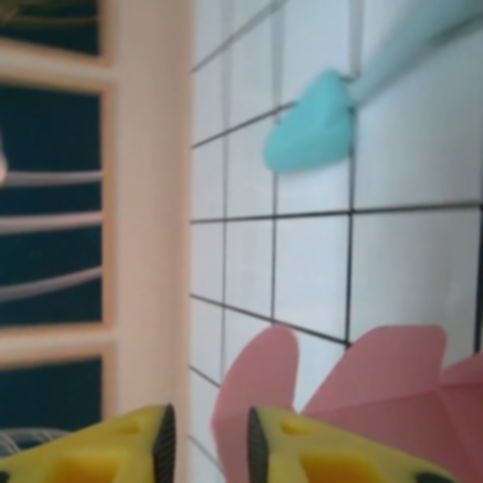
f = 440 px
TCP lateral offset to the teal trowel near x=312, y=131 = Right 8 centimeters.
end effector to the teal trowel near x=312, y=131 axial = 29 centimeters.
